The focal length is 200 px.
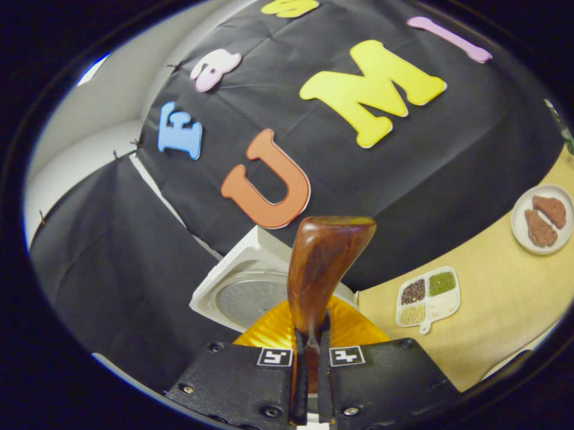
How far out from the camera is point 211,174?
632mm

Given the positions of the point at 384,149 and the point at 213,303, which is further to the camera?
the point at 384,149

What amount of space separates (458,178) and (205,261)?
0.911m

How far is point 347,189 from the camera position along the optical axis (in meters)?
0.497

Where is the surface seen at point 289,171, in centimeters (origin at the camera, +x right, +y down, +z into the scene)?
(0.4, -14.0, 53.6)

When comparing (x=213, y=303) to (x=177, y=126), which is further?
(x=177, y=126)

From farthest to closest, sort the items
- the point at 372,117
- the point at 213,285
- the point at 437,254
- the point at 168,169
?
the point at 168,169 → the point at 437,254 → the point at 372,117 → the point at 213,285

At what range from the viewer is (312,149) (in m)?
0.492

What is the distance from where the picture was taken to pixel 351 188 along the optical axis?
491mm

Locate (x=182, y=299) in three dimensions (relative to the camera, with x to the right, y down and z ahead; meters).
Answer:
(-0.401, 0.350, 0.573)

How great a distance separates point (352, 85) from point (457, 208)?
1.582 feet

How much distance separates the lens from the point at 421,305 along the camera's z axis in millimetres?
311

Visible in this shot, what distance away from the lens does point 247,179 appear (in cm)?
59.2

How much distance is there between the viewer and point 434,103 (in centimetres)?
29.8

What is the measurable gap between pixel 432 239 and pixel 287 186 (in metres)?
0.474

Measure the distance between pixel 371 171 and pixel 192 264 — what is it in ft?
2.353

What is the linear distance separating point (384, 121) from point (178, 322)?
0.984 metres

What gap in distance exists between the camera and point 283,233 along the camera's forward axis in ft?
2.012

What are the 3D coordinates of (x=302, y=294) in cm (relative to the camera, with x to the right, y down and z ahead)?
(0.6, 3.9, 7.7)

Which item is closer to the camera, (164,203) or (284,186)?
(284,186)

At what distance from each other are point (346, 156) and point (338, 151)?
2.7 cm

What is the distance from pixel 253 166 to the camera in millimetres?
570

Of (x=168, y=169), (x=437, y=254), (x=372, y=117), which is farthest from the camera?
(x=168, y=169)
